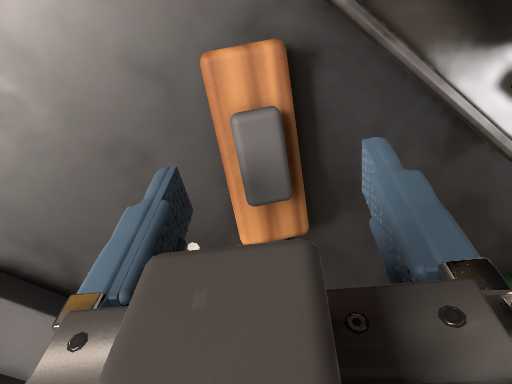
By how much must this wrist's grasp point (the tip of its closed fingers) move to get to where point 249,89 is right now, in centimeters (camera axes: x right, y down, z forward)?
(-1.1, -5.2, 2.9)

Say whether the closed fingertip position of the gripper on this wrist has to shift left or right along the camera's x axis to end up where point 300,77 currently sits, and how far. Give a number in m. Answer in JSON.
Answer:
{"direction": "right", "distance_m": 0.022}

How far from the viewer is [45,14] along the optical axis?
0.593 ft

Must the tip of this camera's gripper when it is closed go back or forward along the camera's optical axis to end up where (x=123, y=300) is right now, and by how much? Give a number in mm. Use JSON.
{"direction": "back", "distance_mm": 61}

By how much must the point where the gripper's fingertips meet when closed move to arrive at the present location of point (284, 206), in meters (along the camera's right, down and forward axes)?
(0.012, 0.017, 0.061)

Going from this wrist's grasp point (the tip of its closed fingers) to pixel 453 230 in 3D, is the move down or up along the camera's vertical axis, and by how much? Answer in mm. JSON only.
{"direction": "down", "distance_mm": 18}

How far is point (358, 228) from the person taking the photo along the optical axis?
259 mm

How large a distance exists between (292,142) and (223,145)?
0.04 meters

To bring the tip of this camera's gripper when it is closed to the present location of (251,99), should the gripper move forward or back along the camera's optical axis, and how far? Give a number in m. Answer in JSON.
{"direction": "forward", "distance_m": 0.032}

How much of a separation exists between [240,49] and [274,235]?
12.1cm

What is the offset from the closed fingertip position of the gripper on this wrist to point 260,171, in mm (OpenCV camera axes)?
(-4, -5, 39)

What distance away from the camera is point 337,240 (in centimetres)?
26.1

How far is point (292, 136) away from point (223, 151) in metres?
0.04

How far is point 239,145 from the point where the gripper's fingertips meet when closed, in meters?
0.04

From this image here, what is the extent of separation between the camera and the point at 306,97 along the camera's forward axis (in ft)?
0.70

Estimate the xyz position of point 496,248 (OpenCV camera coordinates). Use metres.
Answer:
(0.209, 0.049, 0.283)

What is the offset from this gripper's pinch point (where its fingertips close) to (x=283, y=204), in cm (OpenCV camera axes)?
(1.1, 1.5, 6.0)

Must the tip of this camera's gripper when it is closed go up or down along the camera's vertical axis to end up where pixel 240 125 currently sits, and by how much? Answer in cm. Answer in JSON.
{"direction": "up", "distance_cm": 3.1}

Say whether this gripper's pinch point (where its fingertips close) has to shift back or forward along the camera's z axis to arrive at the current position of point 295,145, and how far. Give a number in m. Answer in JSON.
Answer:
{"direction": "forward", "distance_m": 0.046}

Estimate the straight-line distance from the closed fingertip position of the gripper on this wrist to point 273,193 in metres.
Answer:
0.05
